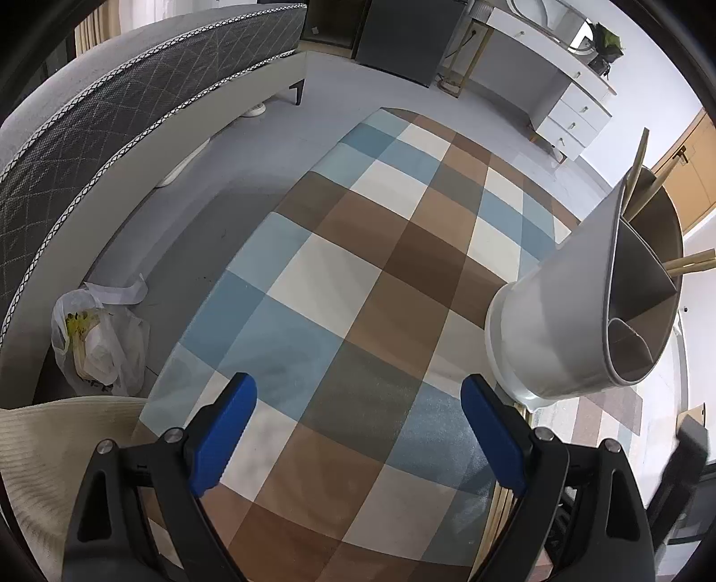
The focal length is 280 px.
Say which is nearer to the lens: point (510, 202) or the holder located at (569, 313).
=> The holder located at (569, 313)
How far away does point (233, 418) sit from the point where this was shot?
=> 87 millimetres
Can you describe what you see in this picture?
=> A gripper with blue pads reaches over a table with a checkered blue, brown and white surface, where a grey-white container holds some sticks, with a bed, a plastic bag on the floor and a white dressing table with a mirror around it.
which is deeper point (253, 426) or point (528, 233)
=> Point (528, 233)
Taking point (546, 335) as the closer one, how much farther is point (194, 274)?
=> 384 millimetres
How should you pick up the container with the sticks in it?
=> Grip it firmly and keep it upright.
